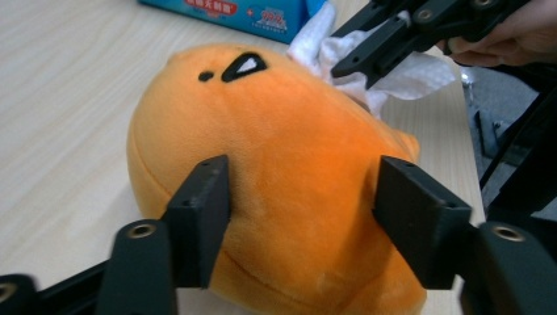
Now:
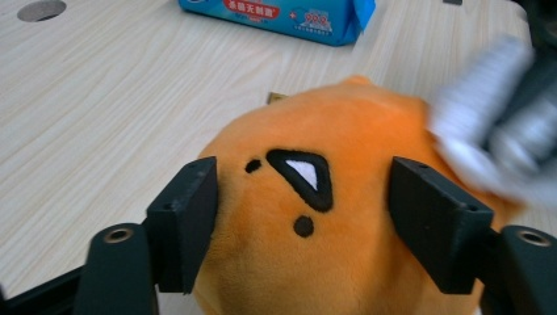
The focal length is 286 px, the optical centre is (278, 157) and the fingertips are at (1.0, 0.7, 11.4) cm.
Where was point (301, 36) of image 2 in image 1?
[258, 33]
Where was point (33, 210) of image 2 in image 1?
out of view
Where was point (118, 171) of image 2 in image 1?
[67, 155]
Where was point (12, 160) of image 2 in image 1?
out of view
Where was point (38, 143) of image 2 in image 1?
out of view
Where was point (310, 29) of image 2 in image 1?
[266, 27]
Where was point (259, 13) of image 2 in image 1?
[217, 9]
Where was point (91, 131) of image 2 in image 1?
[35, 115]
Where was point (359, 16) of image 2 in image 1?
[311, 15]
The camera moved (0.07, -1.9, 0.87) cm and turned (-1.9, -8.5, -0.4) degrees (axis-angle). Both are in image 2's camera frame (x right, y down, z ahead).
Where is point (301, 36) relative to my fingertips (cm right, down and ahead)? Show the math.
Same point in image 1: (258, 33)
Lens distortion: small
Without the rotation = (258, 33) rotated by (1.9, 8.5, 0.4) degrees = (301, 21)
Shift in y = 21 − 36 = -15 px
Pixels from centre = 21 − 157 = -136 px
Depth = (focal length × move down − pixels from centre × move ahead) ÷ shift = (286 × (-1.9) − (-136) × 0.87) ÷ (-15) = (-543.4 − (-118.32)) ÷ (-15) = -425.08 ÷ (-15) = 28.3 cm
Right of the camera = (x − centre x) × depth ÷ focal length = (301 − 278) × 28.3 ÷ 286 = 2.3 cm
Down from the camera = (y − centre y) × depth ÷ focal length = (36 − 157) × 28.3 ÷ 286 = -12.0 cm
Offset = (right, down, depth) − fingertips = (2.3, -12.0, 28.3) − (1.0, 0.7, 11.4) = (1.3, -12.7, 16.9) cm
Between the fingers? no
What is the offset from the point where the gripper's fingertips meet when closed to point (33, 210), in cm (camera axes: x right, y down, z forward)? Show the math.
Same point in image 1: out of view, so can't triangulate
Depth by eye ≈ 18.5 cm
Right of the camera ≈ -16.0 cm
Down from the camera ≈ 3.5 cm
Offset = (right, down, depth) − fingertips = (-16.0, 3.5, 18.5) − (1.0, 0.7, 11.4) = (-17.0, 2.8, 7.1) cm
Between the fingers? no
